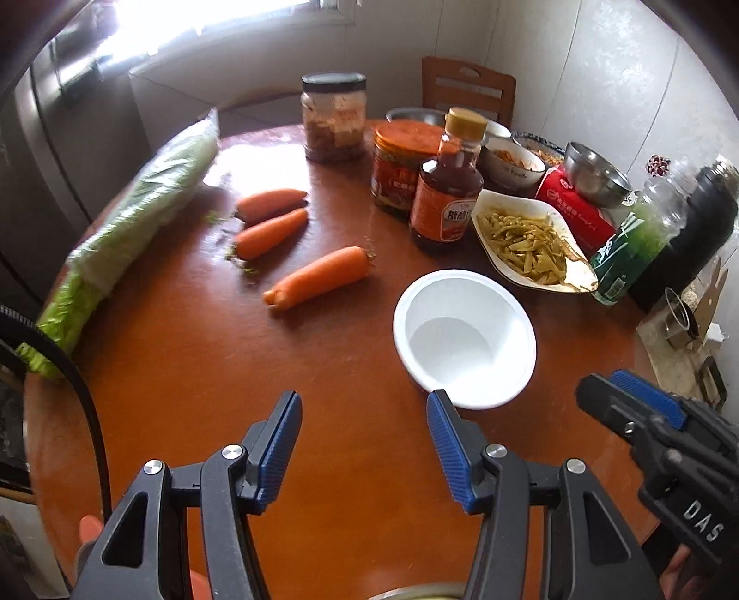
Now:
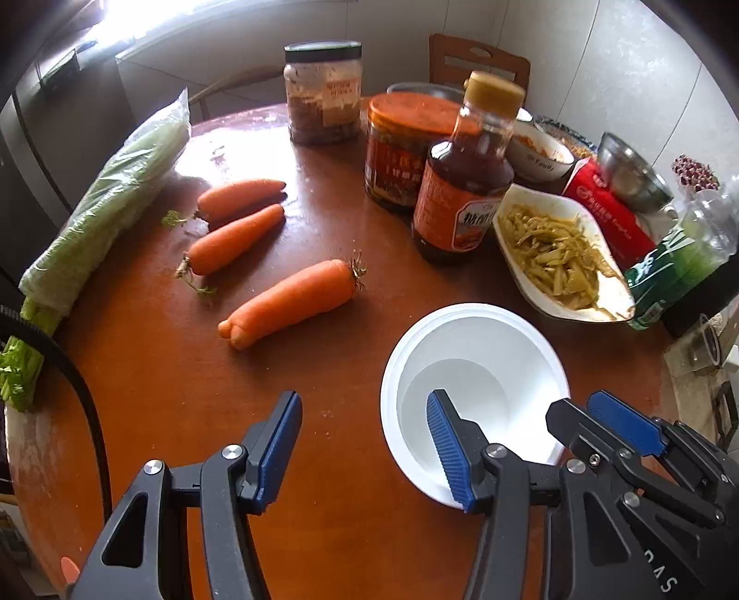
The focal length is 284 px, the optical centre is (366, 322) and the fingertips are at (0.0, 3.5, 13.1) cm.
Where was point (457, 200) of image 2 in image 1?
[442, 201]
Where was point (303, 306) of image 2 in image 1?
[332, 278]
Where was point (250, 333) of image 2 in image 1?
[292, 297]
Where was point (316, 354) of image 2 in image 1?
[340, 316]
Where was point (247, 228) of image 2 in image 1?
[281, 225]
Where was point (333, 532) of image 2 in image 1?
[355, 455]
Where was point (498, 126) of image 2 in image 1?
[470, 147]
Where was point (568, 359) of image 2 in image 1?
[538, 320]
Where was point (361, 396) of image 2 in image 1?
[375, 347]
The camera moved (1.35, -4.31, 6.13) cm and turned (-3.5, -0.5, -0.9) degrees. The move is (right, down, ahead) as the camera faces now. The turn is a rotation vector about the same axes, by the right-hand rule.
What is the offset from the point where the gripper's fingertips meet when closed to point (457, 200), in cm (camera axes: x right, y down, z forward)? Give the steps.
Same point in image 1: (442, 201)
Lens distortion: too large to triangulate
Depth by eye: about 16.8 cm
Right of the camera: about 5.9 cm
Down from the camera: about -8.1 cm
From the fingertips = (right, down, depth) - fingertips = (5.9, -8.1, 16.8) - (0.0, 3.5, 13.1) = (5.9, -11.6, 3.7) cm
Between the fingers? no
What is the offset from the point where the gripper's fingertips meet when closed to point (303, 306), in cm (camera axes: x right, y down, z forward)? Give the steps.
Same point in image 1: (332, 278)
Lens distortion: small
Corrected for the turn = (332, 278) rotated by (3.5, 0.5, 0.9) degrees = (335, 260)
Parallax in y = 260 - 306 = -46 px
Pixels from centre = 260 - 322 = -62 px
Depth = (focal length * move down - pixels from centre * move ahead) / parallax = (284 * (-4.31) - (-62) * 6.13) / (-46) = (-1224.04 - (-380.06)) / (-46) = -843.98 / (-46) = 18.3 cm
Right of the camera: about -4.2 cm
Down from the camera: about -1.1 cm
From the fingertips = (right, down, depth) - fingertips = (-4.2, -1.1, 18.3) - (0.0, 3.5, 13.1) = (-4.2, -4.6, 5.2) cm
Between the fingers? no
